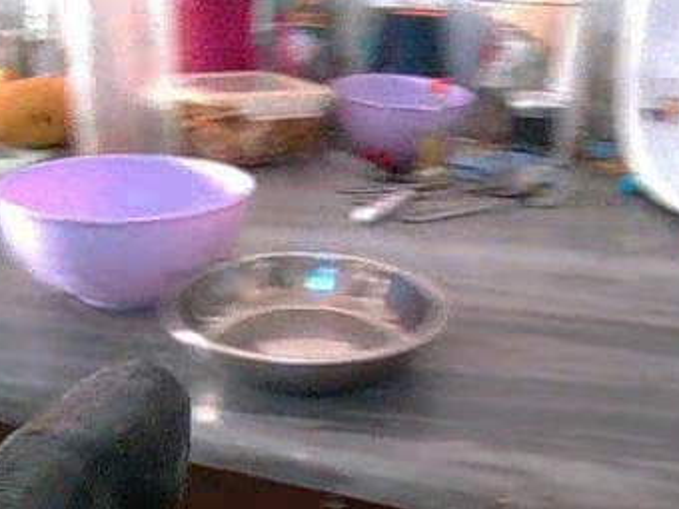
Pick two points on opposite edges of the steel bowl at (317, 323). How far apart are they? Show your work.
Real span ≈ 12.8 cm
Edge pixels: (164, 323), (444, 323)
Span in the image = 444 - 164 = 280 px
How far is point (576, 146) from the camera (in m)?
0.722
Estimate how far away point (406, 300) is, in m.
0.412
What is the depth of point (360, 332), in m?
0.399
